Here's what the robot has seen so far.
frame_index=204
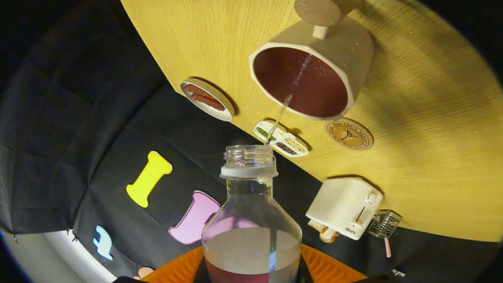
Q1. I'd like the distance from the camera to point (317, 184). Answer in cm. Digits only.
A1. 72.7

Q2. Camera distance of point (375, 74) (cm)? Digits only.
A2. 16.4

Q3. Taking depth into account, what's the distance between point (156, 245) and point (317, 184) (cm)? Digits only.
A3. 84.5

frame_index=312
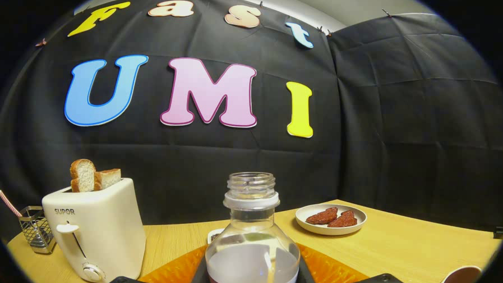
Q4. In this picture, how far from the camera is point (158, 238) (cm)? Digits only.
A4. 31.6

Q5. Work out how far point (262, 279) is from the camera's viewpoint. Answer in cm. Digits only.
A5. 7.1

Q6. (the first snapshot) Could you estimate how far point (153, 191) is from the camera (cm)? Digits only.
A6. 76.0

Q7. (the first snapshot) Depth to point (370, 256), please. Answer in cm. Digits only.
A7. 59.0

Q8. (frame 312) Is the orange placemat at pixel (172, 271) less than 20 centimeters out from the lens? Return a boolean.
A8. True

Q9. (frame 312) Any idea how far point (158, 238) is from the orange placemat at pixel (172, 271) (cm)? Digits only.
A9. 32.3

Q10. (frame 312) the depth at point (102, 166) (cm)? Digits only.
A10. 40.9

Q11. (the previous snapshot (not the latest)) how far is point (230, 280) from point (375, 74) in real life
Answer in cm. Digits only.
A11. 25.4

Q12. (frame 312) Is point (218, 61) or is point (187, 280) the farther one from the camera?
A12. point (218, 61)

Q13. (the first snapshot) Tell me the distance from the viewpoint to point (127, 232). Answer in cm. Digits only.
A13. 70.2

